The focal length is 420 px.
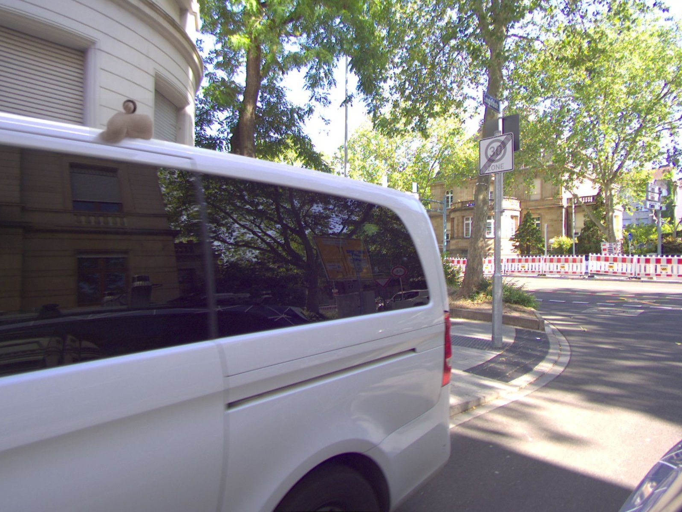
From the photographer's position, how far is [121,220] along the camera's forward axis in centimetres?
123

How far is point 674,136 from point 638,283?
20.2 metres

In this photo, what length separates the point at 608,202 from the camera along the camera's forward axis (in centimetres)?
3830

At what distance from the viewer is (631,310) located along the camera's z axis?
11.1 m

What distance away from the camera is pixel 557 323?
8.98 m

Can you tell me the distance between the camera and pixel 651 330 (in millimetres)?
8311

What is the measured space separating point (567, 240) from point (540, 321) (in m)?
38.1

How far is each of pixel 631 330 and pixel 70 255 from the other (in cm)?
990

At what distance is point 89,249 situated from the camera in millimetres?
1119

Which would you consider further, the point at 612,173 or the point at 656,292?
the point at 612,173

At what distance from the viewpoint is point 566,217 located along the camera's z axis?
4465 cm

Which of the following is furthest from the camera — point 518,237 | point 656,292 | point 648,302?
point 518,237

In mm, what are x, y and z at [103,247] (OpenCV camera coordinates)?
(-654, -24, 1152)

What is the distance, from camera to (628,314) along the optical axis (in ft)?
34.6

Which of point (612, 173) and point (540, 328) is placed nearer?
point (540, 328)

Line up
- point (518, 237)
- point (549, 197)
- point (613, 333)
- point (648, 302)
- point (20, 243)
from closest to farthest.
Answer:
point (20, 243) < point (613, 333) < point (648, 302) < point (518, 237) < point (549, 197)

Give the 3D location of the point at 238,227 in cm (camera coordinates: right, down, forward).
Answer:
(-35, -9, 144)

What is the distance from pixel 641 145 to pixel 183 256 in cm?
4094

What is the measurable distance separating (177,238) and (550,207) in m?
50.2

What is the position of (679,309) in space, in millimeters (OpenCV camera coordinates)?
(8759, 1322, 11175)

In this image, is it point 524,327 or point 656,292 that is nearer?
point 524,327

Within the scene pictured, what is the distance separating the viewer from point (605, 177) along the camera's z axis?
108 ft

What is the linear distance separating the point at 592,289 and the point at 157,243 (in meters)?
18.6
